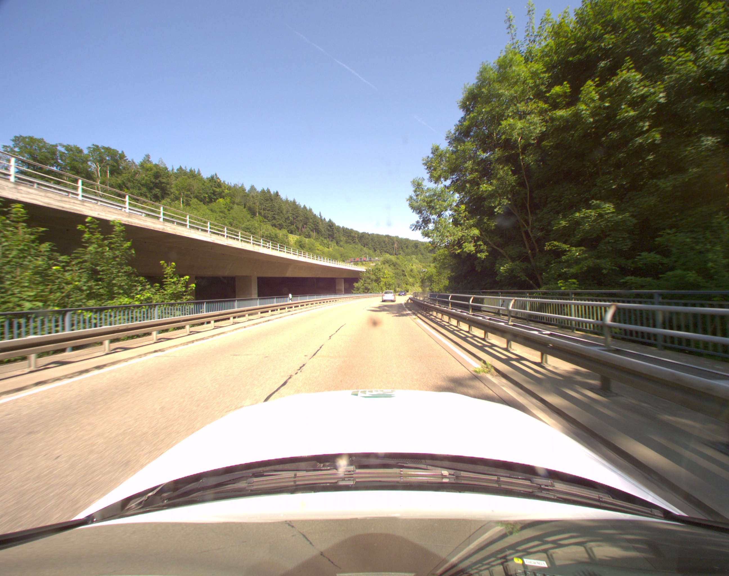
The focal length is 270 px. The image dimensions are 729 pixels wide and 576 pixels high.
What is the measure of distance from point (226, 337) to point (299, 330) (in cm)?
256

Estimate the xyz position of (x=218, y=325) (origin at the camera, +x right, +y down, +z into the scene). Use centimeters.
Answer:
(-628, 159, 1129)

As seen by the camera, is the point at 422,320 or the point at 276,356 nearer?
the point at 276,356

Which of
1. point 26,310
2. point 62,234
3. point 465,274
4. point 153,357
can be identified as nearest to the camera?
point 153,357

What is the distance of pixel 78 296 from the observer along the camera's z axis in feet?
26.9

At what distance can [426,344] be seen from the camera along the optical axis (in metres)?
7.54

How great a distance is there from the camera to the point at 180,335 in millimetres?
8704

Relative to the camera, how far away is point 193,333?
9.12 m

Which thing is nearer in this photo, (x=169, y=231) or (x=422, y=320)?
(x=422, y=320)

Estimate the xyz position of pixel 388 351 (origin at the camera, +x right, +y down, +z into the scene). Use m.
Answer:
(0.48, 1.63, 6.89)

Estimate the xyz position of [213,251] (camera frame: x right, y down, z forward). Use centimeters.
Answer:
(-1621, -363, 2835)

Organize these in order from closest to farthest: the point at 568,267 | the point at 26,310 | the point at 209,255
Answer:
the point at 26,310
the point at 568,267
the point at 209,255

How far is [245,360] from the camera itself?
580cm

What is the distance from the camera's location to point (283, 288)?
261 feet

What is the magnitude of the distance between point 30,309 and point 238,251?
24.3m

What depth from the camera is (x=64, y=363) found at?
5303mm

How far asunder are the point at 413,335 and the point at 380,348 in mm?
2520

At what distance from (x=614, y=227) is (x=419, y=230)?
816 centimetres

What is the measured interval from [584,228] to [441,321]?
699cm

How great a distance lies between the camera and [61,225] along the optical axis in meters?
15.1

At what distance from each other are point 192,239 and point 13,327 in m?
17.0

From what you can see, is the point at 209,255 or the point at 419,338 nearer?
the point at 419,338

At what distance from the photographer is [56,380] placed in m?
4.44
